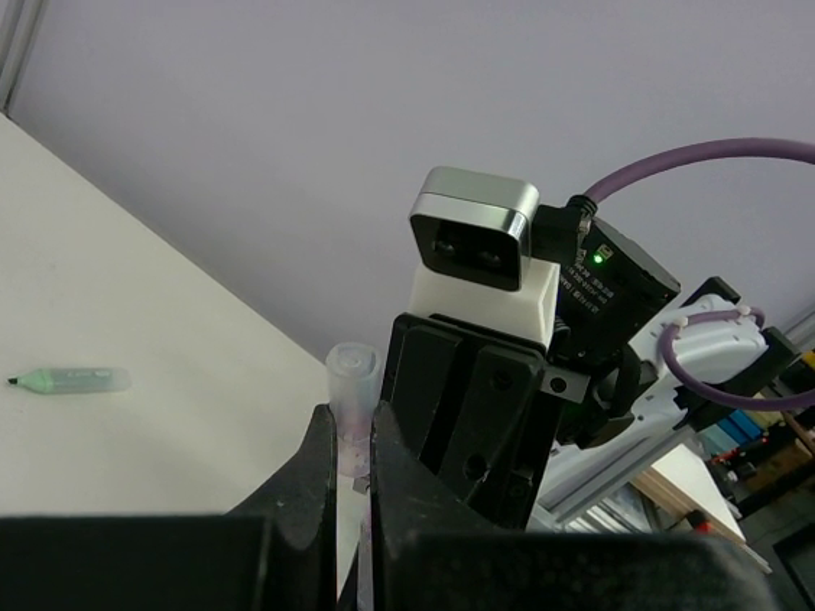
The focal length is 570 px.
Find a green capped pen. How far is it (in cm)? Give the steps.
Pixel: (71, 380)
Opposite edges: (7, 381), (130, 381)
Apparent span = 130 - 7 = 123 px
Physical span ≈ 10.6 cm
Depth = focal length · physical span / apparent span = 570 · 10.6 / 123 = 49.1 cm
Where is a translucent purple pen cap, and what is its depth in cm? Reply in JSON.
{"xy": [350, 390], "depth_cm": 13.2}
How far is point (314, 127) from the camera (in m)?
0.726
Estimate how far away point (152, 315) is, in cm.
63.9
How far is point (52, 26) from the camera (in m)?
0.741
